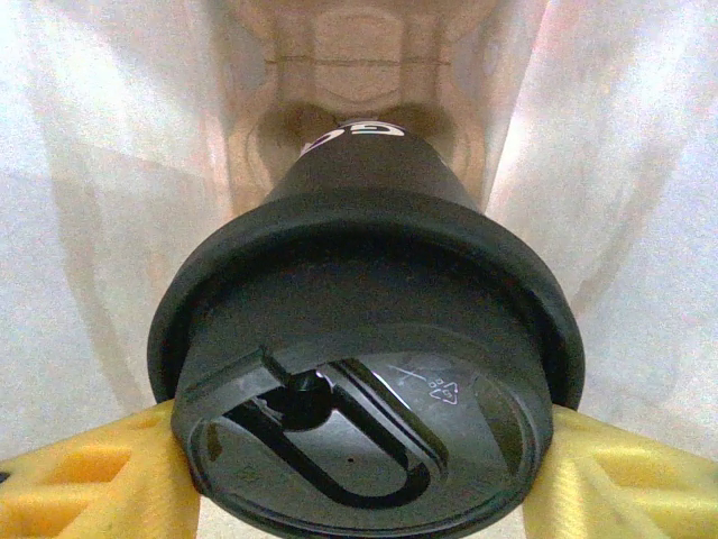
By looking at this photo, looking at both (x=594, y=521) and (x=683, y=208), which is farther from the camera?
(x=683, y=208)

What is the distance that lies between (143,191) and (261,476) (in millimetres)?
190

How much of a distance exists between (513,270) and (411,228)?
0.02m

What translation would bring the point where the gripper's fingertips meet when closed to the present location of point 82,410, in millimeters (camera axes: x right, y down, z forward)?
(-197, 67, 217)

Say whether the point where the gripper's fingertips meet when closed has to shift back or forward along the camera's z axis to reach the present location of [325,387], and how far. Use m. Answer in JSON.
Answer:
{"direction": "back", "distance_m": 0.021}

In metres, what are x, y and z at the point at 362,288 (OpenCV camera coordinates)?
(0.001, 0.003, 0.069)

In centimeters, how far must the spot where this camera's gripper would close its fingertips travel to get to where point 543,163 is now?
16.7

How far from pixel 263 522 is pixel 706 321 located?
27.5 centimetres

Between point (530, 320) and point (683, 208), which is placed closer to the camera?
point (530, 320)

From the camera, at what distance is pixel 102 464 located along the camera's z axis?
0.07 m

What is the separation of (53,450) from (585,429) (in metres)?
0.09

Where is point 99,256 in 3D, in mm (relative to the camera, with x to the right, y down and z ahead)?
(-147, -7, 249)

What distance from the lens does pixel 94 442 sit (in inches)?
2.84

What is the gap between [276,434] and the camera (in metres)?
0.08

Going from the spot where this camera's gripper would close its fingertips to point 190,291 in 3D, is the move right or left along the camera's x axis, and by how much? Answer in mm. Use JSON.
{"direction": "left", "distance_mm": 32}

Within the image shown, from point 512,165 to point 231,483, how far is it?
0.18 m

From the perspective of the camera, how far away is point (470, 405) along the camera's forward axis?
0.234 feet

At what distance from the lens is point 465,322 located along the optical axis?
0.07 meters

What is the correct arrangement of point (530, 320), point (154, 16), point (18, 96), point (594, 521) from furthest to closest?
point (18, 96), point (154, 16), point (530, 320), point (594, 521)

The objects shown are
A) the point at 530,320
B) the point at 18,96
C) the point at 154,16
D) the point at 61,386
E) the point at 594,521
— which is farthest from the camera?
the point at 61,386

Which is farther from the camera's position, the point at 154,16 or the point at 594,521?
the point at 154,16

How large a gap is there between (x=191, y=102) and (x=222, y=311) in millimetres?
158

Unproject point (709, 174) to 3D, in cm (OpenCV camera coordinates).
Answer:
(16.9, -4.6, 21.0)

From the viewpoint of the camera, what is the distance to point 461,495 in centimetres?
8.2

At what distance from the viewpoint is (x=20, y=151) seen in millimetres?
219

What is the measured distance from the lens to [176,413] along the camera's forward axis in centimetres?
7.3

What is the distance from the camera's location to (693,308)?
247 millimetres
